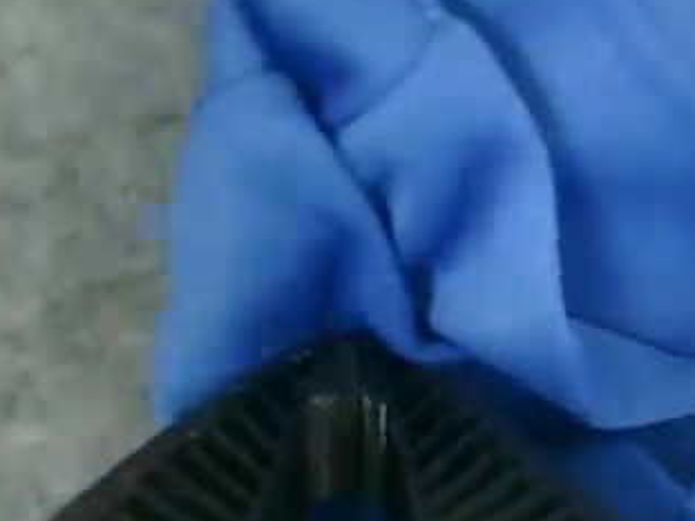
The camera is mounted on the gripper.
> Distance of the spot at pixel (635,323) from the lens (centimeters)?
Maybe 12.6 cm.
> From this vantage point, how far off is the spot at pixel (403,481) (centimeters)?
I'd say 10.5 cm.
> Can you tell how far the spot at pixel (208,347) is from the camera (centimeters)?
About 12.0 cm from the camera.
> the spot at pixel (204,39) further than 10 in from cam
nope
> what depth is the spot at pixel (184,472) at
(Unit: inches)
About 4.1 in.
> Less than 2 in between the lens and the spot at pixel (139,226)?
nope
